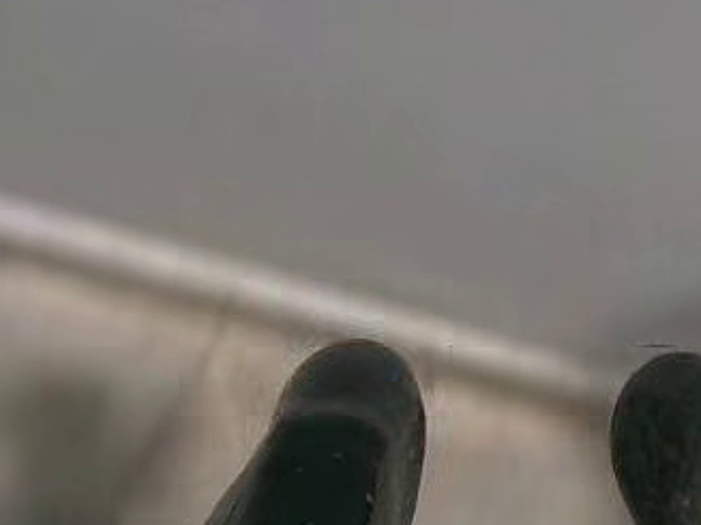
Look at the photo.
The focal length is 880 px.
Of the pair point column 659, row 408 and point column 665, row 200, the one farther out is point column 665, row 200.
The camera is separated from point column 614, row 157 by 0.415 m.
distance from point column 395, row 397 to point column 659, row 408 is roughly 0.029 m
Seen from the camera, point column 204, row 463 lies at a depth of 0.712 m.
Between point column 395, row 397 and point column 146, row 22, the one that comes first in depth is point column 395, row 397.
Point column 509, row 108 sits 0.406 m from the camera.
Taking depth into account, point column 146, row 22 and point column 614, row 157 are 0.231 m apart.
